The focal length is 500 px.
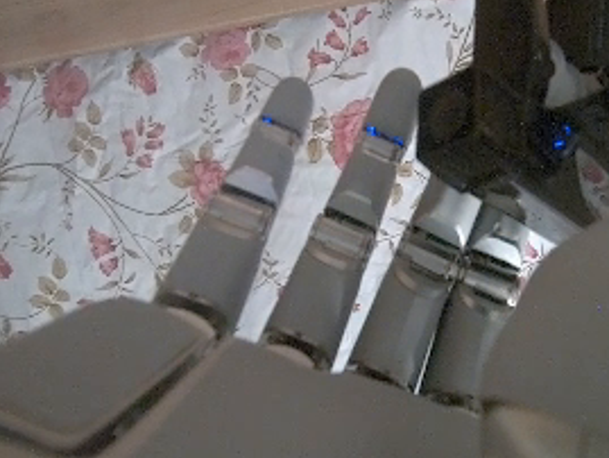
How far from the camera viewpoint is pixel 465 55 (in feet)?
1.98

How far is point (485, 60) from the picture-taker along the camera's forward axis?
0.314 feet

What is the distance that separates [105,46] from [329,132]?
0.905 ft

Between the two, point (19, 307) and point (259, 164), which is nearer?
point (259, 164)

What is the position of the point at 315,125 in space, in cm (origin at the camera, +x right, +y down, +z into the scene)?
(2.0, -11.6, 63.9)

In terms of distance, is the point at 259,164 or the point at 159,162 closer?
the point at 259,164

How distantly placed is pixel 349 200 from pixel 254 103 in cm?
55.3

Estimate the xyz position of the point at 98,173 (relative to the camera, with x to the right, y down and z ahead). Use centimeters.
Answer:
(-24.3, -6.0, 70.1)

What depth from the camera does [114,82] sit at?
70.0 cm

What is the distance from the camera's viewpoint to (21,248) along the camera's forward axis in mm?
704

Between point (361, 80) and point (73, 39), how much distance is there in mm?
325

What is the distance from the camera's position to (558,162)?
0.321 ft

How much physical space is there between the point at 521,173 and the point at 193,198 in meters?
0.60

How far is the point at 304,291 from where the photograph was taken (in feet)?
0.39

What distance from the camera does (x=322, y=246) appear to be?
12.5 centimetres

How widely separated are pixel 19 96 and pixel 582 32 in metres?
0.75

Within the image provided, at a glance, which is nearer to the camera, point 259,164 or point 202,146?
point 259,164

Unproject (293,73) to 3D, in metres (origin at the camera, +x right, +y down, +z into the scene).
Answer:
(-0.007, -0.176, 0.651)

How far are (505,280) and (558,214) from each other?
0.079 ft

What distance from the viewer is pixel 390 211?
61.8 cm

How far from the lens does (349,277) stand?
0.402ft
